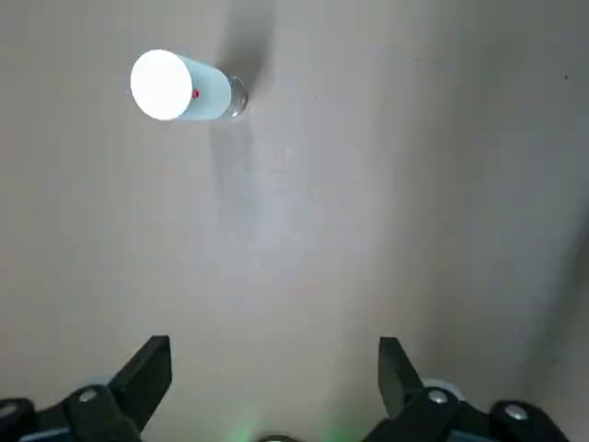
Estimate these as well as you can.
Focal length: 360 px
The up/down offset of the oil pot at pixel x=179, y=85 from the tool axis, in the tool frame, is 15.5 cm up.
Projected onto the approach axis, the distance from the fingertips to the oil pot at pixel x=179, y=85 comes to 18.0 cm.
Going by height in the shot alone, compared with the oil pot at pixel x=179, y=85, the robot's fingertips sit lower.
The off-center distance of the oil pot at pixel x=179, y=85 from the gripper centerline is 9.8 cm to the left.
